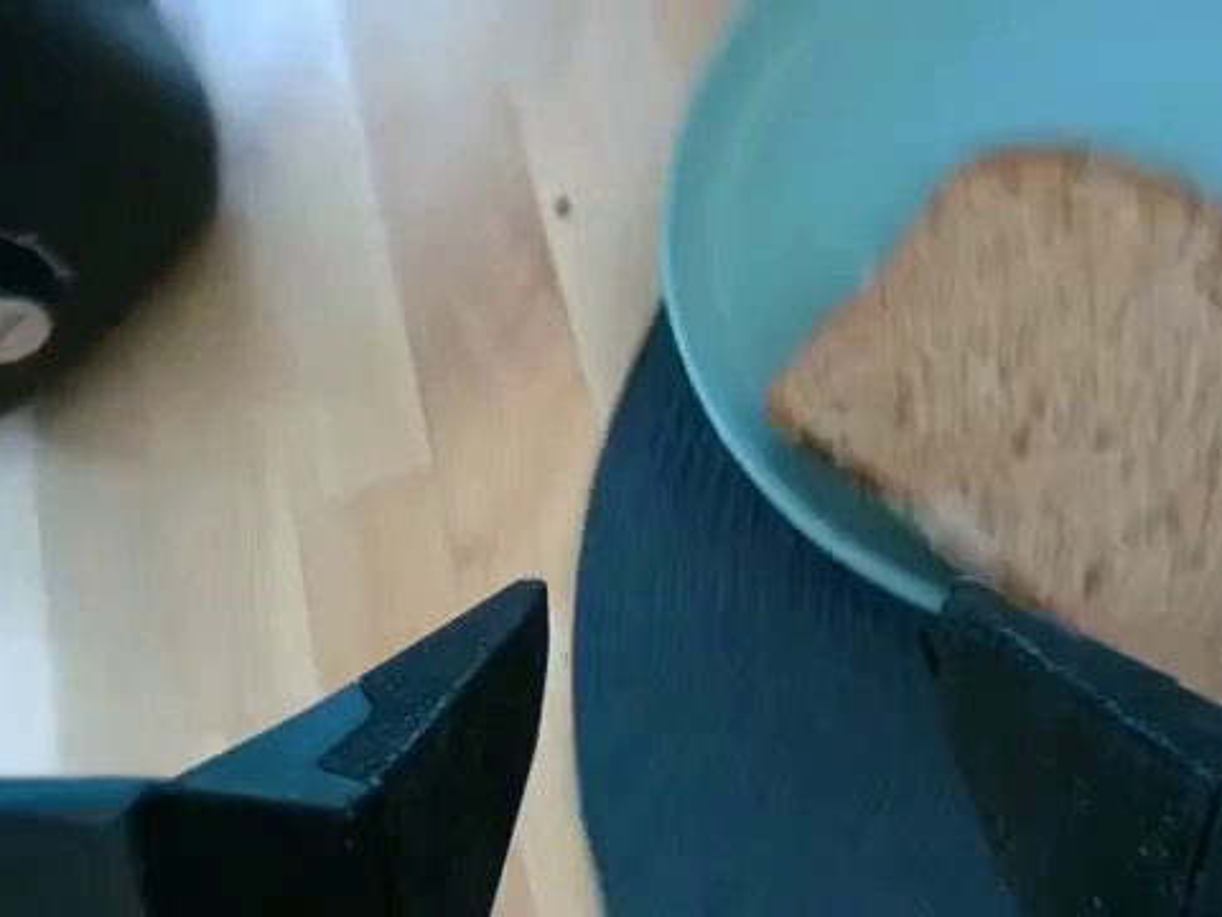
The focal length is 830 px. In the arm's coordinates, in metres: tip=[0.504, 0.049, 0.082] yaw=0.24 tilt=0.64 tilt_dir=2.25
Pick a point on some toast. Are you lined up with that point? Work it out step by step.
Toast: at (1134, 411)
Where the gripper would land if lowered vertically: (814, 627)
Error right in the image ≈ 0.064 m
Error up in the image ≈ 0.037 m
Image right, in the arm's axes = (cos(yaw), sin(yaw)) = (cos(0.24), sin(0.24)) = (0.971, 0.238)
Image up, in the arm's axes = (-sin(yaw), cos(yaw)) = (-0.238, 0.971)
Move = error right × image right + error up × image up = 0.064 × (0.971, 0.238) + 0.037 × (-0.238, 0.971) = (0.053, 0.051) m
New position = tip + move = (0.504, 0.049) + (0.053, 0.051) = (0.557, 0.100) m
Length of the move = √(0.053² + 0.051²) = 0.074 m
Lined up (within 0.02 m)? 0.074 ≥ 0.02, so no
